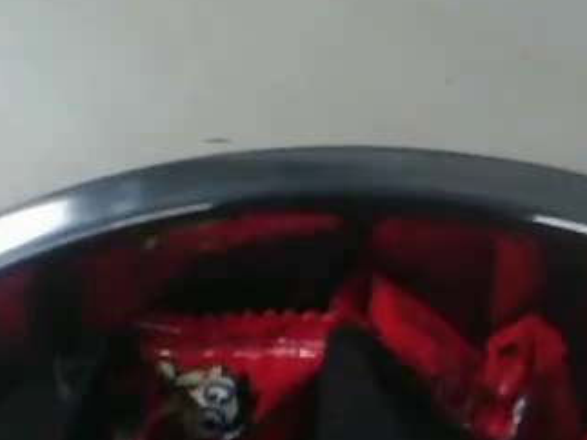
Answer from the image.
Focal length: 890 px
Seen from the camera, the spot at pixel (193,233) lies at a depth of 11.5 centimetres.
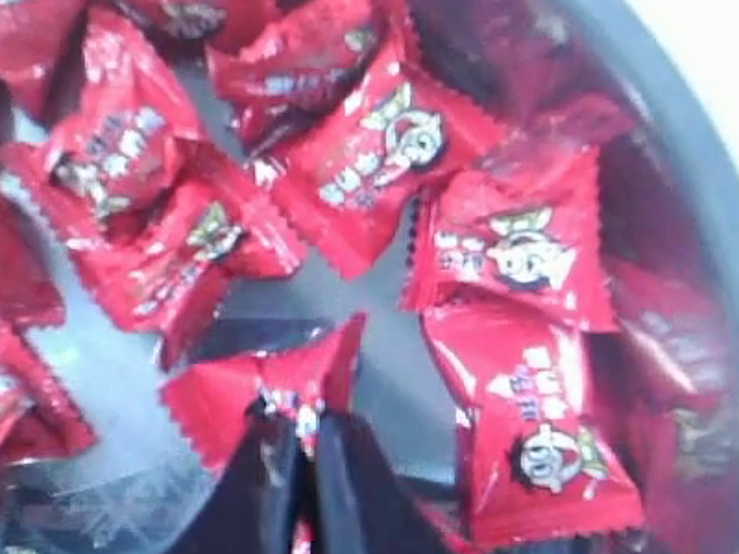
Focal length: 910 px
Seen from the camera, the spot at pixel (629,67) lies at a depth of 14.3 centimetres.
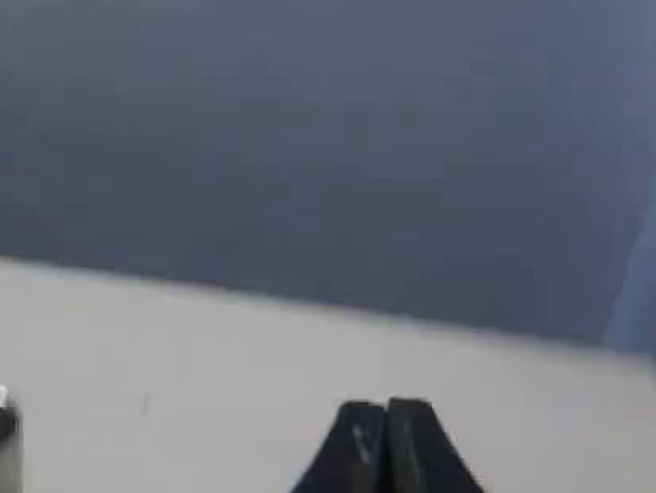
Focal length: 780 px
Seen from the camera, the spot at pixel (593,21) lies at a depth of 78.5 centimetres.
